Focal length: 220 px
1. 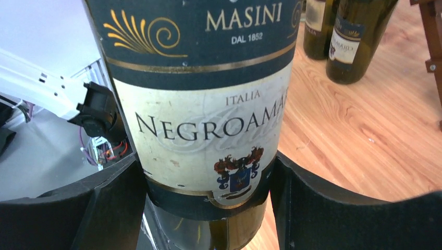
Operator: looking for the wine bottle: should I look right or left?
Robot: right
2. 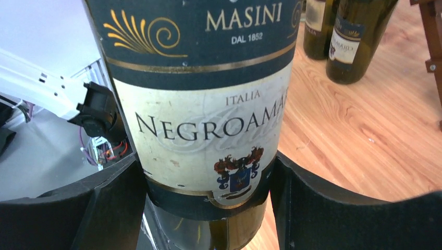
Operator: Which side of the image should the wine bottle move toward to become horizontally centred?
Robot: left
